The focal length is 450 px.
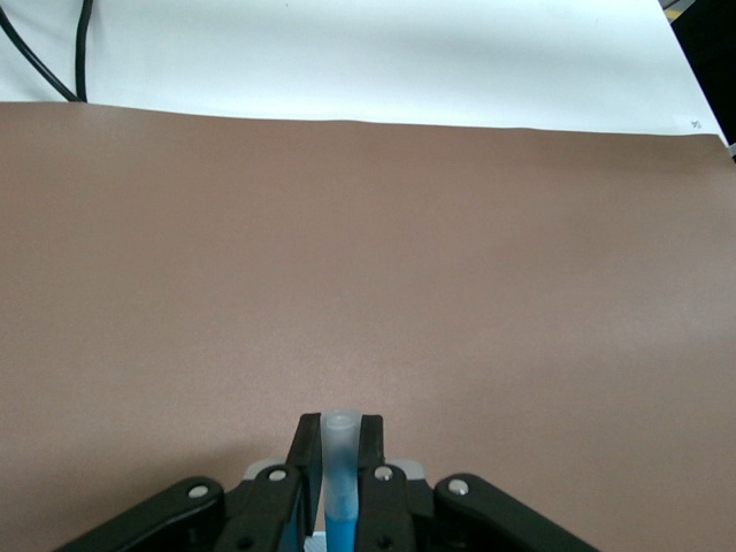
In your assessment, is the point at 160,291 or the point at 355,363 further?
the point at 355,363

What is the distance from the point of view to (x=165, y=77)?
0.354 meters

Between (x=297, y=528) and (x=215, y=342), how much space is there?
203 millimetres

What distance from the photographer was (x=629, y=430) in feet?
1.235

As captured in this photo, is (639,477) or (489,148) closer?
(639,477)

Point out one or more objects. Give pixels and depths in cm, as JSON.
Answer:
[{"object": "blue marker", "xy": [339, 489], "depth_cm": 15.0}]

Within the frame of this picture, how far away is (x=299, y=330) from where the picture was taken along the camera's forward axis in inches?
12.39

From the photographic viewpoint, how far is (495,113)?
0.460m

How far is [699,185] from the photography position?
20.50 inches

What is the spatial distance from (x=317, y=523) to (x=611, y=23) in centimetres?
68.4

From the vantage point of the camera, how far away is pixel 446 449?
32.0cm

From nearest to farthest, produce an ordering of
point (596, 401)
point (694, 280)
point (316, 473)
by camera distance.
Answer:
point (316, 473) < point (596, 401) < point (694, 280)

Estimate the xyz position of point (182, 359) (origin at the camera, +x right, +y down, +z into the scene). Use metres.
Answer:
(-0.121, 0.052, 0.284)

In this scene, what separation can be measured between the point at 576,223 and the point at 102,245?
408 mm

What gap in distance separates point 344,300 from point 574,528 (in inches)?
9.58

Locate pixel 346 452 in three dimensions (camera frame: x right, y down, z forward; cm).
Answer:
(-0.8, 5.8, 14.7)

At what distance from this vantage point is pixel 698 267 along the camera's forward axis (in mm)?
474

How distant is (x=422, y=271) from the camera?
36.3 cm
